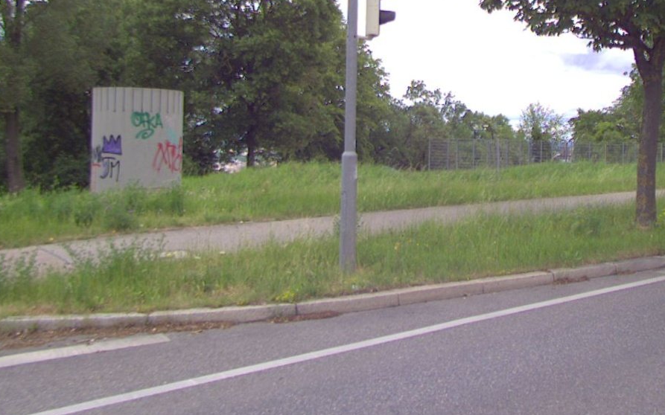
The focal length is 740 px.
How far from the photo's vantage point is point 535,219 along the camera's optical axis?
1002 centimetres

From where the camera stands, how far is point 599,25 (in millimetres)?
10530

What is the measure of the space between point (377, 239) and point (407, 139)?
5270cm

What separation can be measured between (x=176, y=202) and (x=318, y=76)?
3086 centimetres

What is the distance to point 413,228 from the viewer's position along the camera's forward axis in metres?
9.28

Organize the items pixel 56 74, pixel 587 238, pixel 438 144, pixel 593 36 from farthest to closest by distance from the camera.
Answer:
1. pixel 438 144
2. pixel 56 74
3. pixel 593 36
4. pixel 587 238

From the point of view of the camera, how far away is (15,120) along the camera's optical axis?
44070 mm

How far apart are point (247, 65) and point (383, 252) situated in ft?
95.2

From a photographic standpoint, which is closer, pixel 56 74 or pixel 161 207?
pixel 161 207

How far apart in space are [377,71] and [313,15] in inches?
934

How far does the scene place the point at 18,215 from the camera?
1073 centimetres

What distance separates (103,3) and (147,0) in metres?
14.4

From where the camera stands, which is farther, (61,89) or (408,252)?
(61,89)

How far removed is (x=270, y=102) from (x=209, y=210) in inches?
982

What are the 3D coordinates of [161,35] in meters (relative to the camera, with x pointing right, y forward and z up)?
(-7.69, 33.92, 7.56)

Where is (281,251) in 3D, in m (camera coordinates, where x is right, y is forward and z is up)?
(-0.49, 7.52, -0.41)

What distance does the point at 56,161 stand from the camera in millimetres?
41641

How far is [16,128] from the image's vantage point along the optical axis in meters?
44.7

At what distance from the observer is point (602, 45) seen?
40.2 feet

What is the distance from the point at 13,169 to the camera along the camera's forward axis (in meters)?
37.7

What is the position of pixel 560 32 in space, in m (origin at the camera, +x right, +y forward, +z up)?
(3.71, 11.56, 2.74)

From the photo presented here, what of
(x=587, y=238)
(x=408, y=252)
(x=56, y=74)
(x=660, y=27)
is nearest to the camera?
(x=408, y=252)
